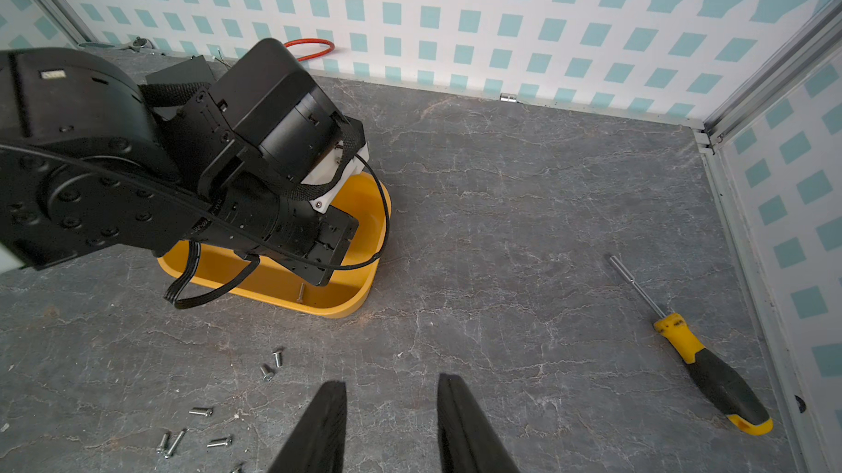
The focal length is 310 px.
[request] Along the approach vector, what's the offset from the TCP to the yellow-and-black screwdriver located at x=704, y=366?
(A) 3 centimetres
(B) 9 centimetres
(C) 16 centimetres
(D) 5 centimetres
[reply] C
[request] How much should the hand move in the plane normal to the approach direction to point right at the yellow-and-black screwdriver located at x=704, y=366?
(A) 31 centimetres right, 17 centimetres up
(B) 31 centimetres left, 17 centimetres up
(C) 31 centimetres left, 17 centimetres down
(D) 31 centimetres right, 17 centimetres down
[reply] D
